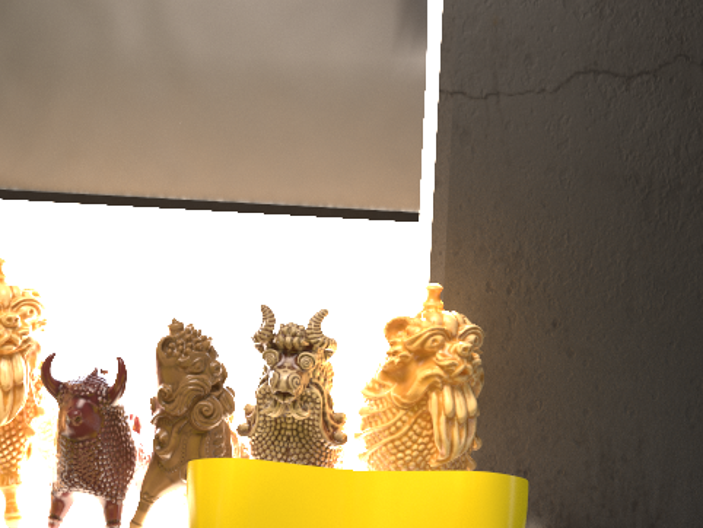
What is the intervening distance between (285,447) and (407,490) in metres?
0.72

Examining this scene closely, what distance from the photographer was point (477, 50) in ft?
11.2

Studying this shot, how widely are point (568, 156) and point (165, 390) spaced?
3.97ft

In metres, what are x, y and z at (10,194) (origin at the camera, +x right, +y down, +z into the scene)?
(-1.00, -0.20, 3.80)

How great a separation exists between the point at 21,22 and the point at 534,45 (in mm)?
1511

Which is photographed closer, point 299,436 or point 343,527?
point 343,527

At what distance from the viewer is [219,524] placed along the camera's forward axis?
2421mm

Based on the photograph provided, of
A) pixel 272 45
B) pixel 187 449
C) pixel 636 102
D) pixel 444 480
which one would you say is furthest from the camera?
pixel 272 45

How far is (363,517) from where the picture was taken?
2.48 metres

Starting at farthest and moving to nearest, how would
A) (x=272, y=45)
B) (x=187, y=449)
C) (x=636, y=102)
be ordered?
1. (x=272, y=45)
2. (x=636, y=102)
3. (x=187, y=449)

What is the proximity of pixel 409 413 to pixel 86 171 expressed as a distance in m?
1.32

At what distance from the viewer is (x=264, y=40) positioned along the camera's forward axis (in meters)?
3.69

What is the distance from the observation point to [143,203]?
3.76 m

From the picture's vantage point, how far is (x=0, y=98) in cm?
377

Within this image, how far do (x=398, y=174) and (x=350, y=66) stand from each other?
1.11ft

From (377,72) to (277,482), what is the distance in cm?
155

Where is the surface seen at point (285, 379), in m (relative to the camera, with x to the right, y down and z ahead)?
(-0.15, 0.27, 3.05)

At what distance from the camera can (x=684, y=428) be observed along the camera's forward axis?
3.43 meters

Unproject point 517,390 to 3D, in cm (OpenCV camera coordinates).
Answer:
(44, 33, 347)

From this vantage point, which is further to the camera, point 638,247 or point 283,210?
point 283,210

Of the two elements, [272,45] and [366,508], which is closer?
[366,508]

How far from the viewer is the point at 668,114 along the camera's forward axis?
3.38m

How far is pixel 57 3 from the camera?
3747 millimetres
